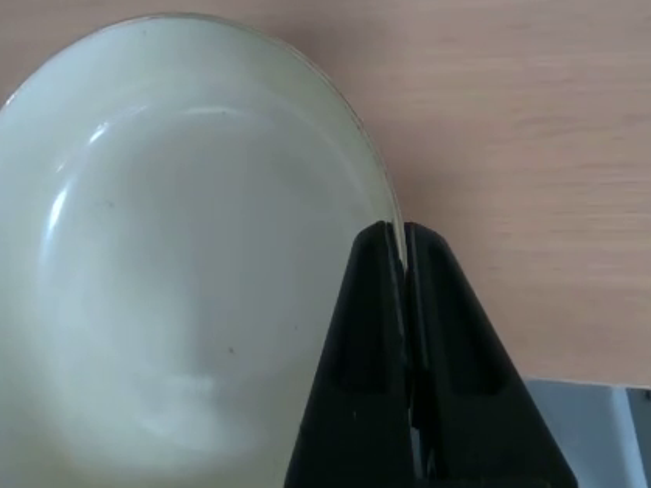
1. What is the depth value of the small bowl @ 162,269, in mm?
Maybe 183 millimeters.
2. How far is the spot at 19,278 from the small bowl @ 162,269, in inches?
My estimate is 2.0 inches.
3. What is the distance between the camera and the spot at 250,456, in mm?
Around 165 millimeters.
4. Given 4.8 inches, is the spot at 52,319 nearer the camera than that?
No
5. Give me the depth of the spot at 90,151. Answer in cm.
The camera is 18.9 centimeters from the spot at 90,151.
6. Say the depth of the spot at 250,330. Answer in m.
0.171 meters from the camera.
